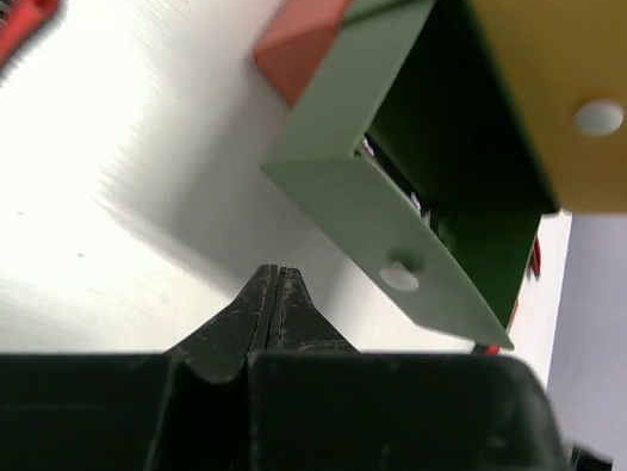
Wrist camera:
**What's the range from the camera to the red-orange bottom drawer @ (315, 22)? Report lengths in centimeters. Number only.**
26.5

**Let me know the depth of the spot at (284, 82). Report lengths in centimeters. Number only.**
31.4

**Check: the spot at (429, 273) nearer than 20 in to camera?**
yes

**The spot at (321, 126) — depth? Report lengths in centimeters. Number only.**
20.5

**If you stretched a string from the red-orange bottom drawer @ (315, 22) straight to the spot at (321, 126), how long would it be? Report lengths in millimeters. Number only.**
96

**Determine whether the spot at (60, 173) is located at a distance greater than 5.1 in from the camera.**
yes

